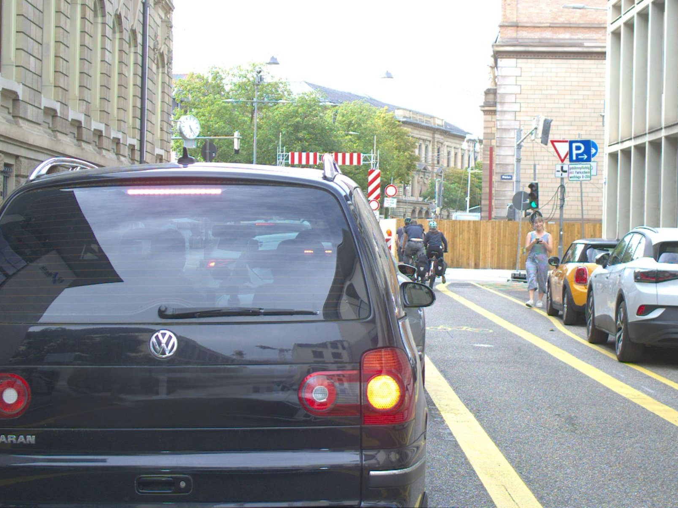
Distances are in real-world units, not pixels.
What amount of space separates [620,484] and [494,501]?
1.10 metres

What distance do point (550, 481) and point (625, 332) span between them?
971 centimetres

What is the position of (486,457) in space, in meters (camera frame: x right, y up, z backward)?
(0.97, -1.34, -9.60)

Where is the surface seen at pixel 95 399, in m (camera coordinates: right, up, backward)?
(-0.79, -0.47, -4.72)

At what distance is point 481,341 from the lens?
762 inches

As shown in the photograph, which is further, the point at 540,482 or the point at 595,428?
the point at 595,428

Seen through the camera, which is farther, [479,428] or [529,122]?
[529,122]

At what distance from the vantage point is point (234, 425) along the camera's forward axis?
472 cm

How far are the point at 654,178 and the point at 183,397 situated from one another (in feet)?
122

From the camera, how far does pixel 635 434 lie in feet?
36.2

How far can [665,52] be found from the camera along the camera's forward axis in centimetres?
3876

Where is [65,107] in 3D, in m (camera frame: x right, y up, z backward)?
(-6.02, 3.21, -32.01)

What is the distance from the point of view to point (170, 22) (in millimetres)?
49446

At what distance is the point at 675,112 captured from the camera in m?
38.7

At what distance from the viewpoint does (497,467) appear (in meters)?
9.24

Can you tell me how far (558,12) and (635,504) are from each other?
190ft

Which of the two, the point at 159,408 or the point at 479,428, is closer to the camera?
the point at 159,408

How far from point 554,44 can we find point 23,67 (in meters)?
38.6

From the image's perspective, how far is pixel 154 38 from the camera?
46.6 m

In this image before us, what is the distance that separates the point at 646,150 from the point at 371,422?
122ft

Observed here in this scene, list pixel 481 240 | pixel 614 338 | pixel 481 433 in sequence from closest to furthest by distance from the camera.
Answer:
pixel 481 433 < pixel 614 338 < pixel 481 240

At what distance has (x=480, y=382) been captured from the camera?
47.2 ft

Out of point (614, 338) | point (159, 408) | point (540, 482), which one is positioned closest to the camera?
point (159, 408)
